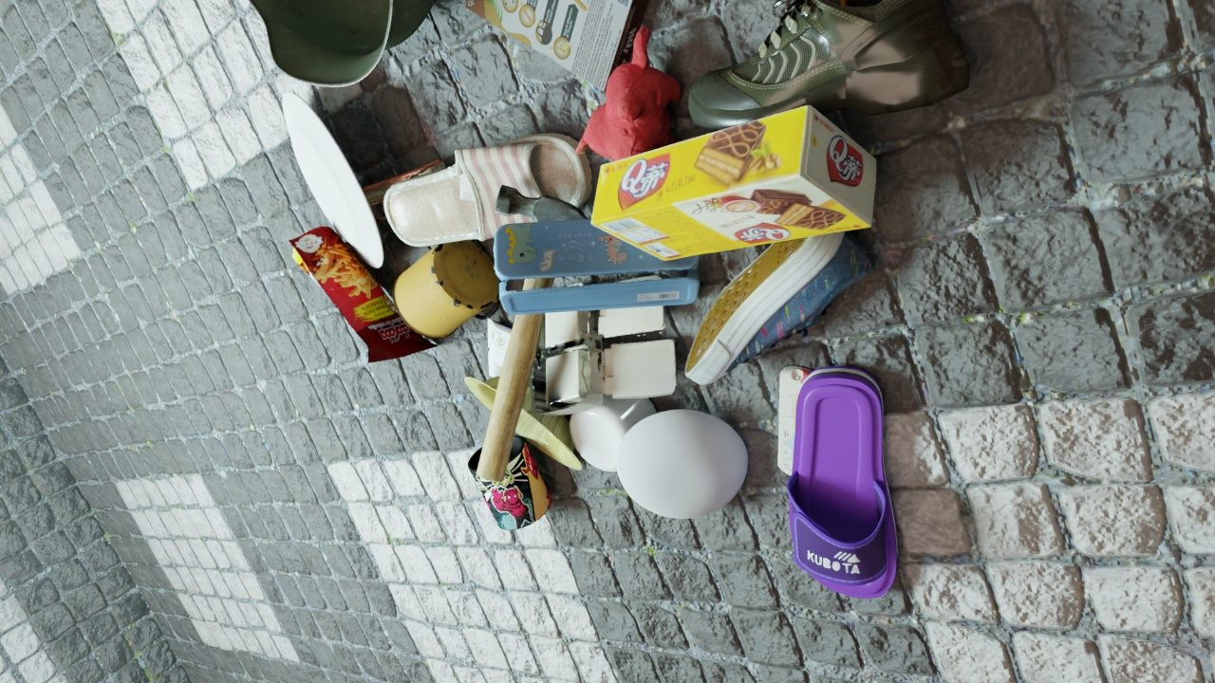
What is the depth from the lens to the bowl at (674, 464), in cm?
97.3
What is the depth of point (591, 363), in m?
0.953
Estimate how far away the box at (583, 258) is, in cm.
90.6
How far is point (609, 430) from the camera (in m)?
0.993
